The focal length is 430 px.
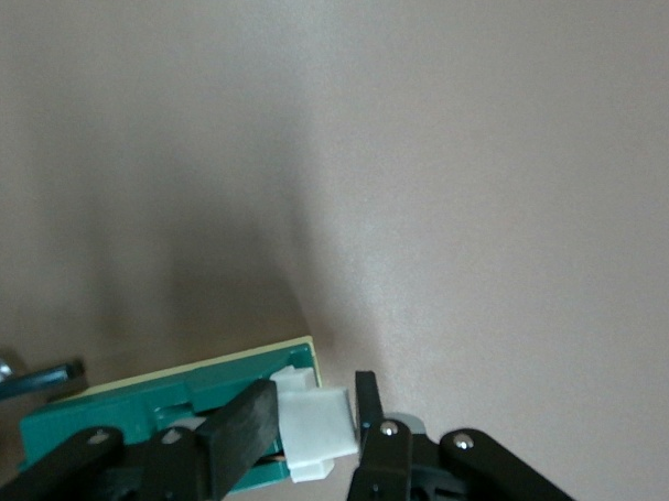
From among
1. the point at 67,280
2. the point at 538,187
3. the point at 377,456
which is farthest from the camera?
the point at 538,187

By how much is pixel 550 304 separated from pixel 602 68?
0.130 metres

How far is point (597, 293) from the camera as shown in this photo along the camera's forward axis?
0.718ft

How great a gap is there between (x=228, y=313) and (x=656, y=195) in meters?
0.230

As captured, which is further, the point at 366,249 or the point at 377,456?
the point at 366,249

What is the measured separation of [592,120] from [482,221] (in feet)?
0.271

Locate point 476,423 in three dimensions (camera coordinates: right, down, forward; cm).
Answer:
(7.1, 8.6, 21.1)

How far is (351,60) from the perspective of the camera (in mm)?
214

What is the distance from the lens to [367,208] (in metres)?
0.212

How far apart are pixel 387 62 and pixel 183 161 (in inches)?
4.47

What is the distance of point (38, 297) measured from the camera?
19.7 centimetres

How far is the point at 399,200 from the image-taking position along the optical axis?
213 mm

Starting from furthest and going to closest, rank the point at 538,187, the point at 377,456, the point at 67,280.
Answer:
the point at 538,187
the point at 67,280
the point at 377,456

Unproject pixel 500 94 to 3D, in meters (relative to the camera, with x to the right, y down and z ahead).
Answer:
(0.087, -0.081, 0.220)

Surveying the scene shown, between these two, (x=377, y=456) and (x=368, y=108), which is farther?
(x=368, y=108)

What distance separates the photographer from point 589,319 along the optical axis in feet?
0.715

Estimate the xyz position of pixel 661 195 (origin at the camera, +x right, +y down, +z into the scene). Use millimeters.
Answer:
(174, -29, 224)

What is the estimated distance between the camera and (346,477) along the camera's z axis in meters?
0.206

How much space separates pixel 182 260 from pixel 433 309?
0.125m

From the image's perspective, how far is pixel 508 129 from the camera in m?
0.219

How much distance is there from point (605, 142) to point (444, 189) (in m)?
0.092

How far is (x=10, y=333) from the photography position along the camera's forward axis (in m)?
0.196
